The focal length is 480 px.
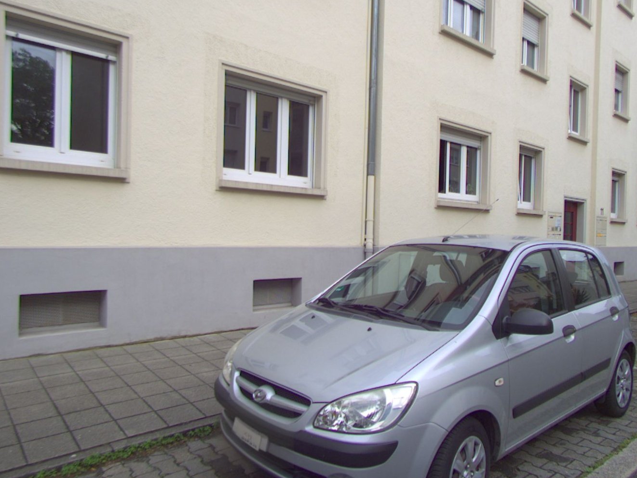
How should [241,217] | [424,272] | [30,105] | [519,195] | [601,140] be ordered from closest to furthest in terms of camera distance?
1. [424,272]
2. [241,217]
3. [30,105]
4. [519,195]
5. [601,140]

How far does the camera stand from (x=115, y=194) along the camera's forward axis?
533 centimetres

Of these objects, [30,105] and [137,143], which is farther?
[30,105]

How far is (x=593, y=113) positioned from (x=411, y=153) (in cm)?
825

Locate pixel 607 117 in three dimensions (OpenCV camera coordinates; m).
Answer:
(8.23, -3.32, 13.60)

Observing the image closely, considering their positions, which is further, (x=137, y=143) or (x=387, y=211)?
(x=387, y=211)

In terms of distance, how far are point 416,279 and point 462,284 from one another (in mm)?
442

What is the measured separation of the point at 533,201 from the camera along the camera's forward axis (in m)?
11.4

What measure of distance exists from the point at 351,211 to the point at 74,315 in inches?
164

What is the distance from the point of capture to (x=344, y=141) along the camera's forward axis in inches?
296

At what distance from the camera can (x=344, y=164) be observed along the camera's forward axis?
7.51 metres

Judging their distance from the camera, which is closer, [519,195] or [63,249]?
[63,249]

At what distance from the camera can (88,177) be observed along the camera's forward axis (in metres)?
5.15

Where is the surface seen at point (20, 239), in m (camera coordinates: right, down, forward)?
(-2.96, 0.01, 4.76)

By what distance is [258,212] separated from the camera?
6.52 metres

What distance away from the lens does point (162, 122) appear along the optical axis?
564 cm

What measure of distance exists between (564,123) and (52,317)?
11.8 metres

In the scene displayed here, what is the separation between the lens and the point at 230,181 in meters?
6.15

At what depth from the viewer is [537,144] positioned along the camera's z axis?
36.3 ft

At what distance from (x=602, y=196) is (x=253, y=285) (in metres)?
11.5

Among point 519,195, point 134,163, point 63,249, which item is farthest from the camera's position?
point 519,195

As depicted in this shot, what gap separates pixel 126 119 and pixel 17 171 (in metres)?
1.23

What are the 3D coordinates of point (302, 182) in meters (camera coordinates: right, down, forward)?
(-0.24, -0.82, 7.24)
